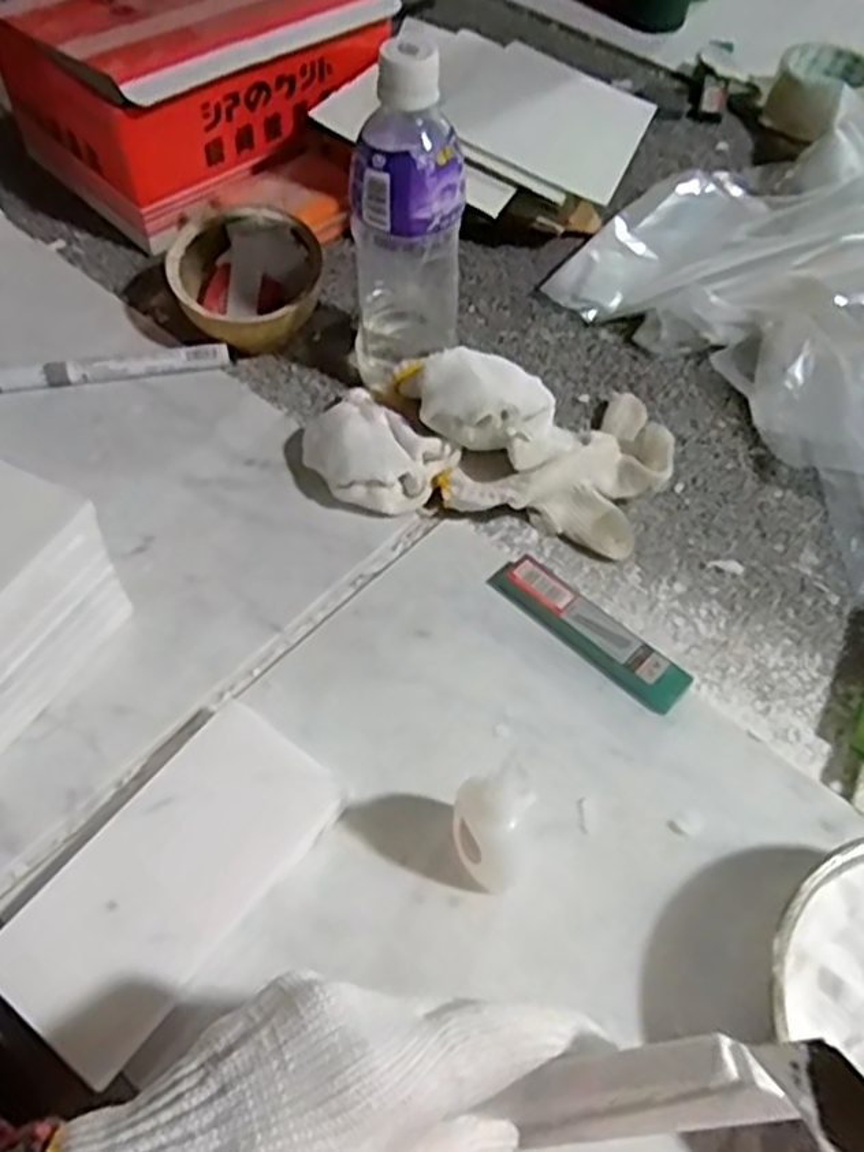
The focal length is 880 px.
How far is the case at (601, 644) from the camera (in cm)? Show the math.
Edge pixels: (501, 567), (678, 700)
Real span ~ 11.9 cm
Apparent span = sqrt((678 - 501)**2 + (700 - 567)**2) = 221 px
Depth = focal length * real span / apparent span = 880 * 11.9 / 221 = 47.4 cm
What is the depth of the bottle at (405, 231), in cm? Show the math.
Edge pixels: (390, 37), (387, 392)
Real span ~ 20.6 cm
Apparent span = sqrt((390 - 387)**2 + (392 - 37)**2) = 355 px
Depth = focal length * real span / apparent span = 880 * 20.6 / 355 = 51.1 cm
